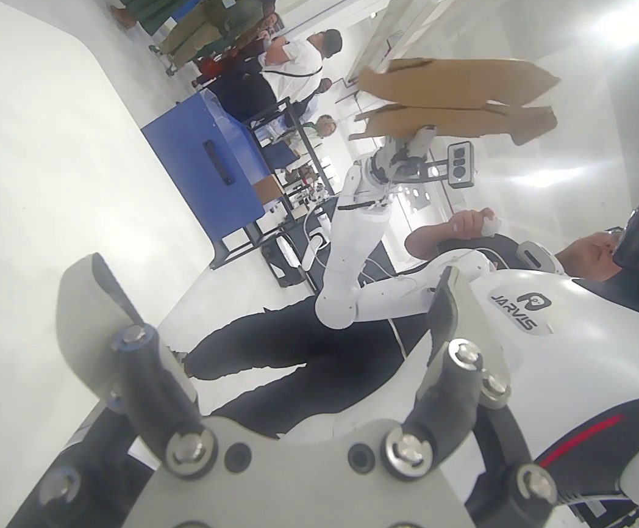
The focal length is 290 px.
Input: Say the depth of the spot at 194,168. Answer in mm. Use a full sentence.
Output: Measured from the camera, the spot at 194,168 is 852 mm away.
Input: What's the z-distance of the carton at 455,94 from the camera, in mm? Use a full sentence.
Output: The distance between the lens and the carton at 455,94 is 275 mm.
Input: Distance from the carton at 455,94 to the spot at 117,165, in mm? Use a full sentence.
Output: In the real scene, the spot at 117,165 and the carton at 455,94 are separated by 594 mm, point to point.
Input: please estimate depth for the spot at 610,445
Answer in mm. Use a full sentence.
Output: From the lens, the spot at 610,445 is about 272 mm away.
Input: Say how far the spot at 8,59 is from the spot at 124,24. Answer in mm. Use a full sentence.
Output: Going straight from the spot at 8,59 to the spot at 124,24 covers 3226 mm.
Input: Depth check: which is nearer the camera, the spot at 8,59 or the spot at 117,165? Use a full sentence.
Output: Looking at the spot at 8,59 and the spot at 117,165, the camera sits closer to the spot at 8,59.
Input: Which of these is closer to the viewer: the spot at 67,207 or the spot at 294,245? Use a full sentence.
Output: Comparing the spot at 67,207 with the spot at 294,245, the nearer to the camera is the spot at 67,207.
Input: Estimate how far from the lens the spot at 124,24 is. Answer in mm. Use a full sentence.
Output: Relative to the camera, the spot at 124,24 sits at a depth of 2491 mm.
